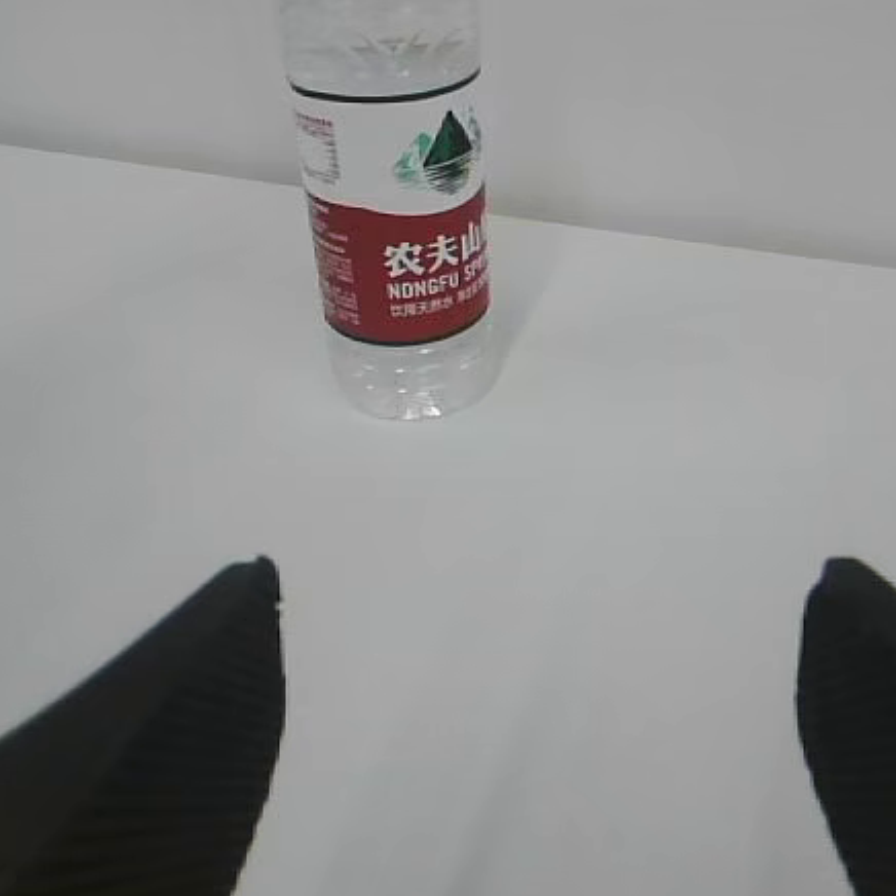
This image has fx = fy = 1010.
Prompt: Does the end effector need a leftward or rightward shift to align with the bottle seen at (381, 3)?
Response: I'm going with left.

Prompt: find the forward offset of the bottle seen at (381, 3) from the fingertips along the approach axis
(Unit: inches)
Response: Something like 8.9 inches.

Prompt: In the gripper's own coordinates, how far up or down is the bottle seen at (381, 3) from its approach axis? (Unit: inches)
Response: You'd move 2.1 inches up.

